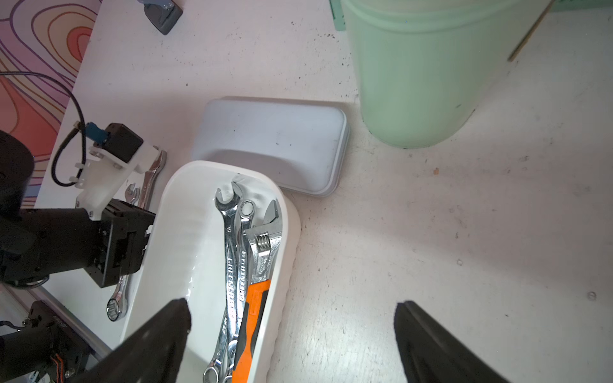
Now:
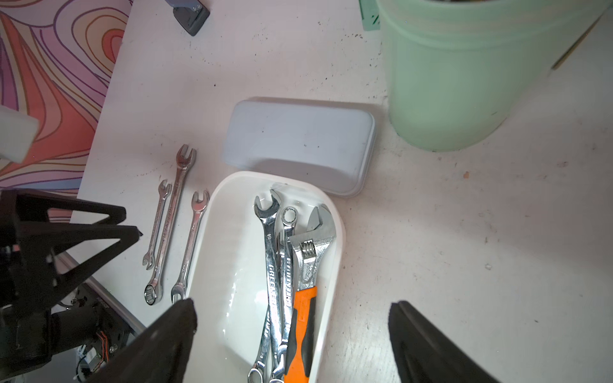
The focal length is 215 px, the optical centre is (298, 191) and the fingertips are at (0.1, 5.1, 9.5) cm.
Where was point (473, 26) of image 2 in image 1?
[429, 5]
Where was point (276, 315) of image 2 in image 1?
[233, 310]
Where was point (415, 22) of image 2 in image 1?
[372, 1]
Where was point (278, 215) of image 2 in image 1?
[238, 208]
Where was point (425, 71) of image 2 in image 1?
[387, 58]
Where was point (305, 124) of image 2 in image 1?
[277, 122]
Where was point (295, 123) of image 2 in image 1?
[267, 120]
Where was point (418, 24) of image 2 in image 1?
[375, 3]
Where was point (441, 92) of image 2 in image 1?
[406, 82]
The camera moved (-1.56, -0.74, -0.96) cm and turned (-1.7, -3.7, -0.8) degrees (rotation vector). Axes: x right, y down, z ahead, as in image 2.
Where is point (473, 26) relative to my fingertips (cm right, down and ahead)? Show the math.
Same point in image 1: (429, 5)
Lens distortion: small
Without the rotation = (429, 5) rotated by (1.7, 3.7, 0.8) degrees = (456, -13)
Disparity in y = -13 - 26 = -39 px
Pixels from centre = -13 - 191 = -204 px
Depth = (focal length · move down - pixels from centre · move ahead) / disparity = (215 · (-0.74) - (-204) · (-0.96)) / (-39) = (-159.1 - 195.84) / (-39) = -354.94 / (-39) = 9.1 cm
Right of the camera ≈ 7.5 cm
Down from the camera ≈ -6.5 cm
Offset = (right, down, depth) - fingertips = (7.5, -6.5, 9.1) - (0.1, 5.1, 9.5) = (7.4, -11.6, -0.4) cm
Would the fingertips close on that exact spot? no
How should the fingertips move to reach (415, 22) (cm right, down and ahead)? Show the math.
Same point in image 1: (372, 1)
Lens distortion: small
Without the rotation = (372, 1) rotated by (1.7, 3.7, 0.8) degrees = (393, -15)
Disparity in y = -15 - 22 = -37 px
Pixels from centre = -15 - 191 = -206 px
Depth = (focal length · move down - pixels from centre · move ahead) / disparity = (215 · (-0.74) - (-206) · (-0.96)) / (-37) = (-159.1 - 197.76) / (-37) = -356.86 / (-37) = 9.6 cm
Right of the camera ≈ 5.3 cm
Down from the camera ≈ -7.1 cm
Offset = (right, down, depth) - fingertips = (5.3, -7.1, 9.6) - (0.1, 5.1, 9.5) = (5.2, -12.2, 0.1) cm
Would the fingertips close on that exact spot? no
